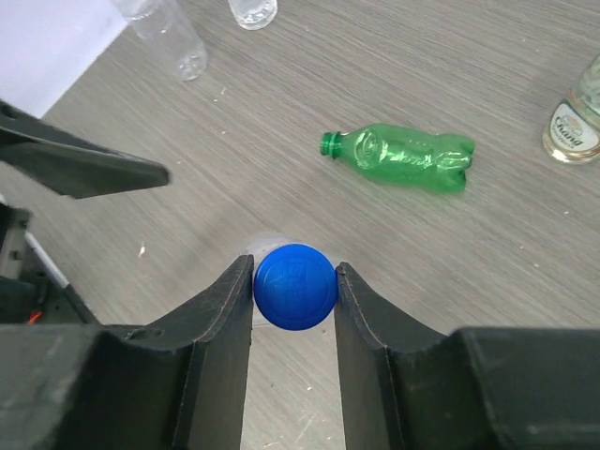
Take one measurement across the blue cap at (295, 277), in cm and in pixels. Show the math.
Real size ≈ 2.9 cm
Edges: (295, 244), (295, 330)
Size in the image = 330 − 244 = 86 px
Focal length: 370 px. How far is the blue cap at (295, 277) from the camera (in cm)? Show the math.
Distance = focal length × real size / size in the image = 370 × 2.9 / 86 = 12.5 cm
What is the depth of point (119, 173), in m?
0.21
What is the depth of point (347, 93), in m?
0.47
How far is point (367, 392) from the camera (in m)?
0.07
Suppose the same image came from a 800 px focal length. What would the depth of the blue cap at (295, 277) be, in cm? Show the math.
Distance = focal length × real size / size in the image = 800 × 2.9 / 86 = 27.0 cm
